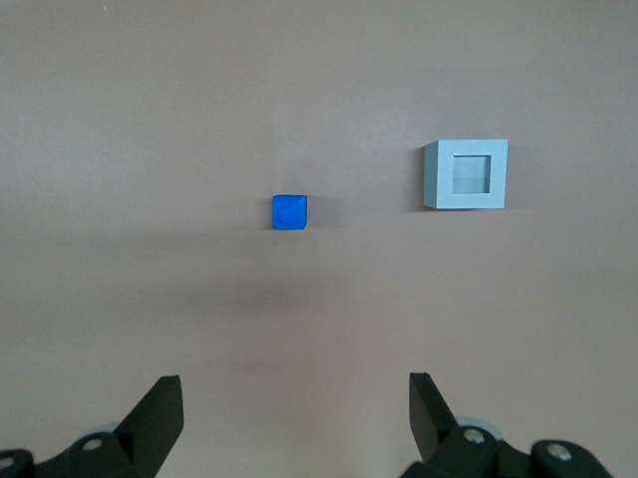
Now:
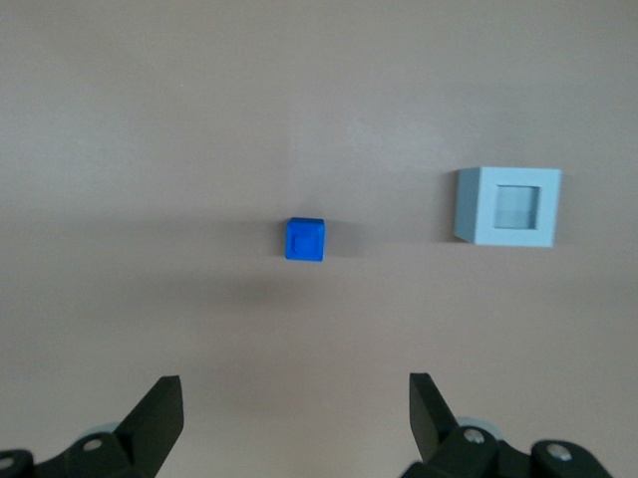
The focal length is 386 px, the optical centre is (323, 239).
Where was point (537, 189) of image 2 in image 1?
[489, 158]
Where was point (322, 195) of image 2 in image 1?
[304, 174]
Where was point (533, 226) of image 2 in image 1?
[487, 190]
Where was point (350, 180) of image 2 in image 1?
[328, 159]
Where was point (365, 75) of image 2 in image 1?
[337, 66]
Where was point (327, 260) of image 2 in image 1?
[310, 229]
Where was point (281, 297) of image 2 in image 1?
[272, 266]
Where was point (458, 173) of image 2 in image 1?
[423, 150]
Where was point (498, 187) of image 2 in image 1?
[454, 158]
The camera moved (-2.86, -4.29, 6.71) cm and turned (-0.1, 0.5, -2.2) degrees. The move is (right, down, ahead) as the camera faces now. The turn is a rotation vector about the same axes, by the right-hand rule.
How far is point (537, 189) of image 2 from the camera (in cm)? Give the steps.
Match in image 1: (489, 158)
Lens distortion: small
Corrected for the turn = (489, 158) rotated by (0.1, -0.5, 2.2) degrees = (488, 164)
Parallax in x = 488 − 537 = -49 px
Pixels from centre = 488 − 323 = 165 px
Depth = (focal length × move right − pixels from centre × move ahead) / parallax = (386 × (-2.86) − 165 × 6.71) / (-49) = (-1103.96 − 1107.15) / (-49) = -2211.11 / (-49) = 45.1 cm
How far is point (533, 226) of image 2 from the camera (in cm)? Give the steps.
Match in image 1: (487, 190)
Lens distortion: small
Corrected for the turn = (487, 190) rotated by (0.1, -0.5, 2.2) degrees = (485, 196)
Parallax in x = 485 − 533 = -48 px
Pixels from centre = 485 − 323 = 162 px
Depth = (focal length × move right − pixels from centre × move ahead) / parallax = (386 × (-2.86) − 162 × 6.71) / (-48) = (-1103.96 − 1087.02) / (-48) = -2190.98 / (-48) = 45.6 cm
